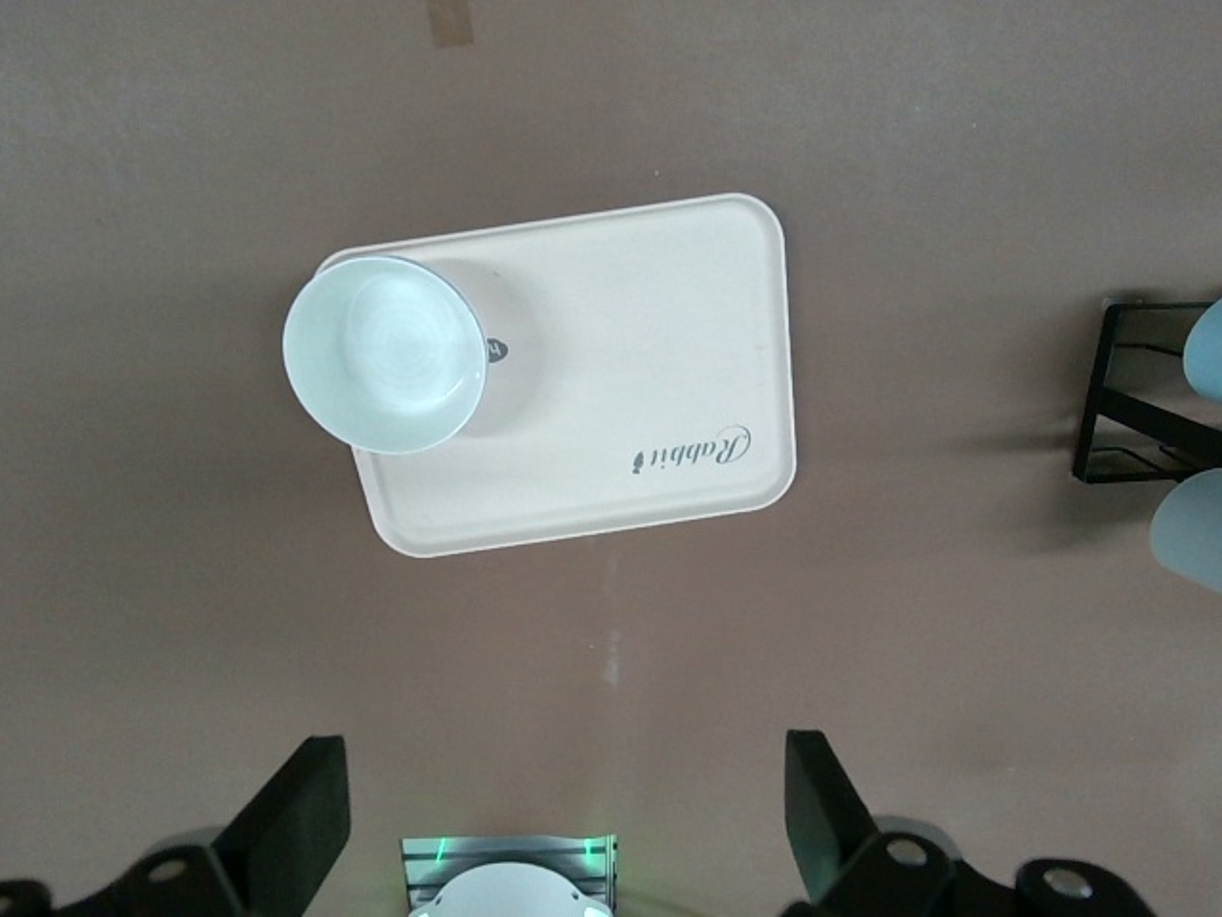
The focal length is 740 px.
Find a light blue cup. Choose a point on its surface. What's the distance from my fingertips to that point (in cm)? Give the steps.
Where the fingertips would meet: at (570, 746), depth ≈ 16.4 cm
Light blue cup: at (384, 342), depth ≈ 47.6 cm
Forward = object depth - fingertip depth = 47.6 - 16.4 = 31.2 cm
Right of the fingertips ≈ -13.9 cm
Down from the fingertips ≈ -14.2 cm
Total distance = sqrt(forward^2 + right^2 + down^2) = sqrt(31.2^2 + (-13.9)^2 + (-14.2)^2) = 37.0 cm
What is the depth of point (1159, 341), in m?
0.516
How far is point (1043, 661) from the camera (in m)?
0.616
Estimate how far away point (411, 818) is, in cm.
64.6
